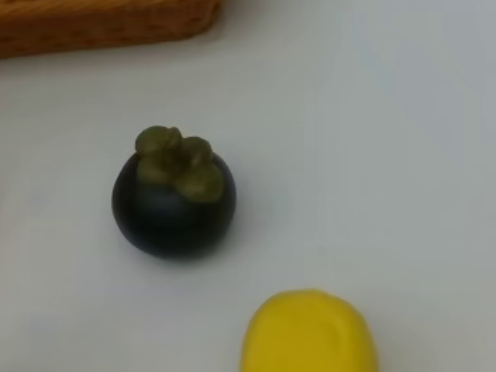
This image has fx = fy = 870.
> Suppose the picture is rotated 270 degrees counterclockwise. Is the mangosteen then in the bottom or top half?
top
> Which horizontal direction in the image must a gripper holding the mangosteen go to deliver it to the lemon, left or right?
right
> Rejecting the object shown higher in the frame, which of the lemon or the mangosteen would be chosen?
the lemon
